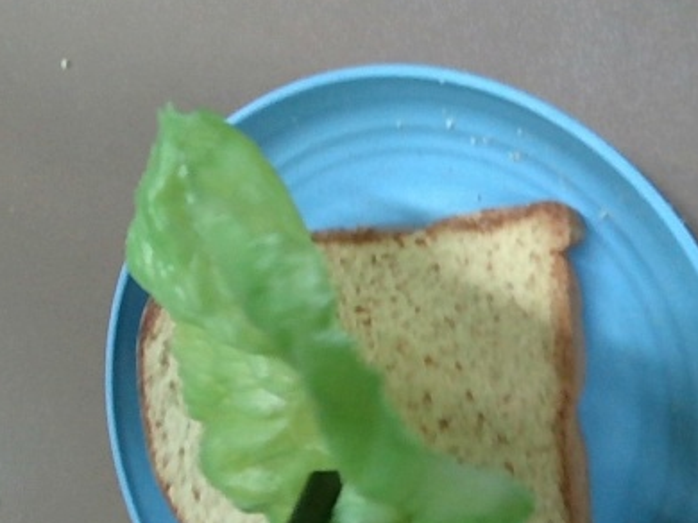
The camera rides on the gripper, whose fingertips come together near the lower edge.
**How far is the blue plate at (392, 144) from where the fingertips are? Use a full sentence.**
Measured from the fingertips, the blue plate at (392, 144) is 3.9 inches away.

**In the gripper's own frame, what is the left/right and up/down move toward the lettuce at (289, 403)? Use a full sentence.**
To line the gripper up with the lettuce at (289, 403), it should move 1.0 inches to the left and 1.1 inches up.

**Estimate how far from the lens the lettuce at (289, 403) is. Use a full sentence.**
From the lens, the lettuce at (289, 403) is about 6.3 inches away.

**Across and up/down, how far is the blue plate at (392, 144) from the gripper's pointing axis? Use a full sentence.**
To line the gripper up with the blue plate at (392, 144) in its own frame, it should move 0.1 inches to the left and 3.5 inches up.

